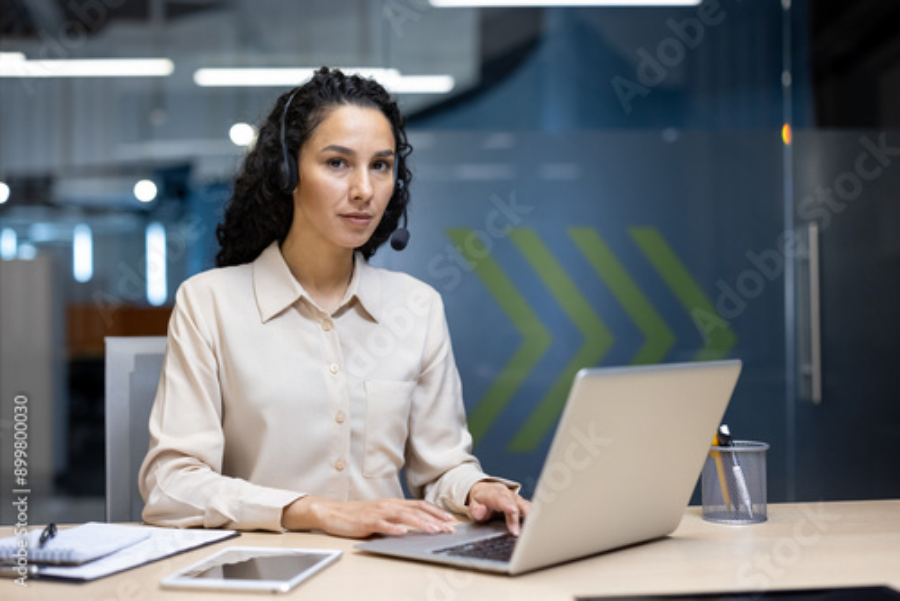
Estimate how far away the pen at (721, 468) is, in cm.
153.8
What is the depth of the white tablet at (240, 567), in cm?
119.1
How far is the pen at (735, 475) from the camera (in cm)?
152.5
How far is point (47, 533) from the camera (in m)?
1.27
